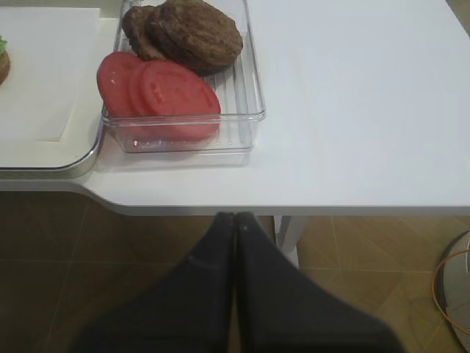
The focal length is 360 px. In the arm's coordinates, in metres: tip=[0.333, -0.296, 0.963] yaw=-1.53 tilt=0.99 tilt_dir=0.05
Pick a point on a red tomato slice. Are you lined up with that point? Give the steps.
Red tomato slice: at (114, 69)
Going straight down, the gripper lands at: (238, 343)
Error right in the image ≈ -0.107 m
Error up in the image ≈ 0.205 m
Image right, in the arm's axes = (cos(yaw), sin(yaw)) = (cos(-1.53), sin(-1.53)) = (0.041, -0.999)
Image up, in the arm's axes = (-sin(yaw), cos(yaw)) = (0.999, 0.041)
Move = error right × image right + error up × image up = -0.107 × (0.041, -0.999) + 0.205 × (0.999, 0.041) = (0.200, 0.115) m
Goal = tip + move = (0.333, -0.296) + (0.200, 0.115) = (0.533, -0.181) m
Distance to move = √(0.200² + 0.115²) = 0.231 m
Lined up (within 0.02 m)? 0.231 ≥ 0.02, so no
